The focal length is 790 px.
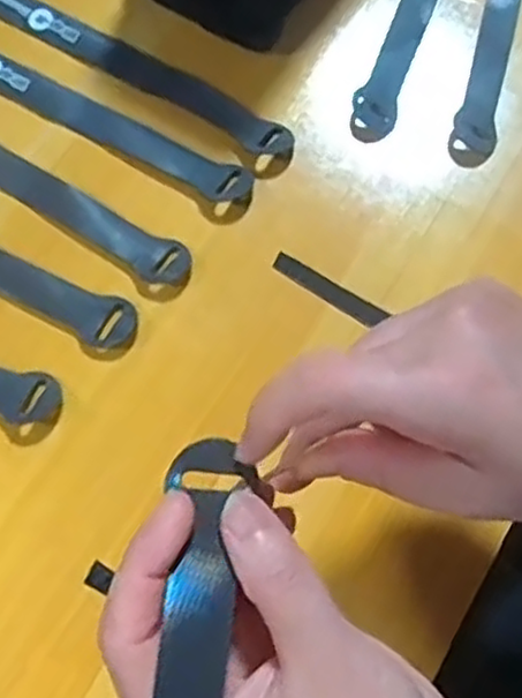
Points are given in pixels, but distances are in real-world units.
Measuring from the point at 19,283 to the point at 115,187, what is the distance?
6.7 centimetres

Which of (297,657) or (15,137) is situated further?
(15,137)

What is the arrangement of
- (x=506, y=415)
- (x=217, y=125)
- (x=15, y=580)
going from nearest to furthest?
(x=506, y=415) → (x=15, y=580) → (x=217, y=125)

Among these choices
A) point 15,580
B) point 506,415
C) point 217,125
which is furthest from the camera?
point 217,125

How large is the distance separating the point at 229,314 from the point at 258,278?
23mm

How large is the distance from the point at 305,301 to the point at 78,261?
4.54 inches

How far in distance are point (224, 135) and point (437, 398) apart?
0.778ft

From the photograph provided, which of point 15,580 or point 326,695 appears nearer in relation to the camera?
point 326,695

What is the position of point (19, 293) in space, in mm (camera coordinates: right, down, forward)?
(-117, -29, 404)

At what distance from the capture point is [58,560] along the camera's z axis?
0.372m

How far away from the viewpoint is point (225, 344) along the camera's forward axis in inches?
15.45

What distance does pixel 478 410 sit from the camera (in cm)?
21.9

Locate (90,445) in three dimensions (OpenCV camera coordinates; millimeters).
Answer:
(-77, 43, 385)

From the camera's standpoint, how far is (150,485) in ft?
1.247

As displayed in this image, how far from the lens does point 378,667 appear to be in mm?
235

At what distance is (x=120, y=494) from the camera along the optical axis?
379mm

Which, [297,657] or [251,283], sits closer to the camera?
[297,657]

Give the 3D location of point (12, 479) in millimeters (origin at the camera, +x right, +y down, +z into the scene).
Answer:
(-110, 57, 381)

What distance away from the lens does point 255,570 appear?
234 mm

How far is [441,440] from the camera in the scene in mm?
223

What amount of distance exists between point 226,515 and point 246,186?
8.35 inches

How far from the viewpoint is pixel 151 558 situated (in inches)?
9.18

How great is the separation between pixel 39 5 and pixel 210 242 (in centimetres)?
18.0
